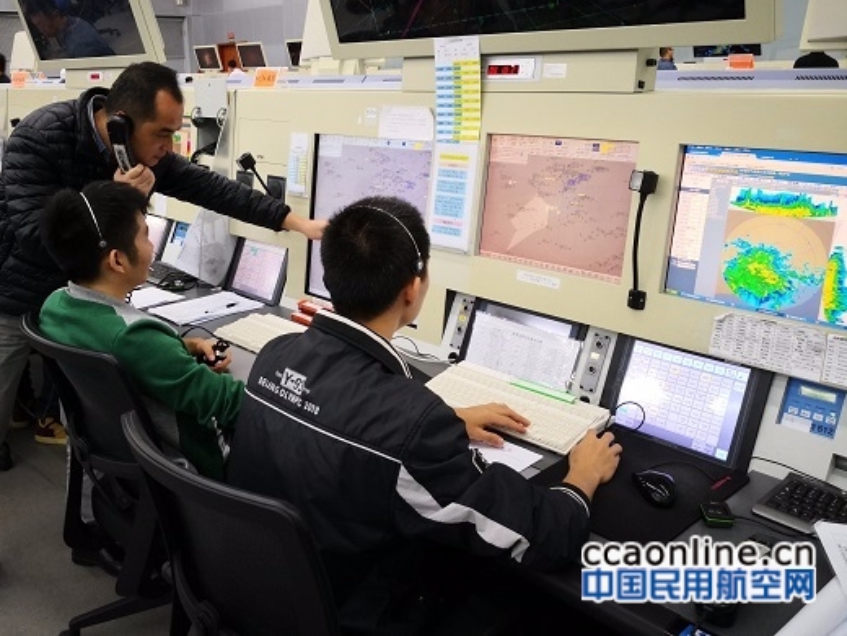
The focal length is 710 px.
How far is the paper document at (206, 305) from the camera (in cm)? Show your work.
Opposite edges: (148, 310), (263, 304)
Physical size ≈ 36.8 cm
Size in the image = √((263 - 148)² + (310 - 304)²) = 115 px
Distance = focal length × physical size / size in the image = 710 × 36.8 / 115 = 227.2 cm
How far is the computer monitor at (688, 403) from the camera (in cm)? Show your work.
Opposite edges: (605, 385), (759, 427)
Physical size ≈ 32.1 cm
Size in the image = √((759 - 605)² + (427 - 385)²) = 160 px
Distance = focal length × physical size / size in the image = 710 × 32.1 / 160 = 142.4 cm
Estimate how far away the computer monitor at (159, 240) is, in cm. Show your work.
Opposite edges: (167, 218), (154, 260)
Physical size ≈ 17.8 cm
Size in the image = √((167 - 154)² + (260 - 218)²) = 44 px
Distance = focal length × physical size / size in the image = 710 × 17.8 / 44 = 287.2 cm
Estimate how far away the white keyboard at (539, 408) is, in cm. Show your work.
Opposite edges: (436, 375), (596, 429)
Physical size ≈ 35.9 cm
Size in the image = √((596 - 436)² + (429 - 375)²) = 169 px
Distance = focal length × physical size / size in the image = 710 × 35.9 / 169 = 150.8 cm
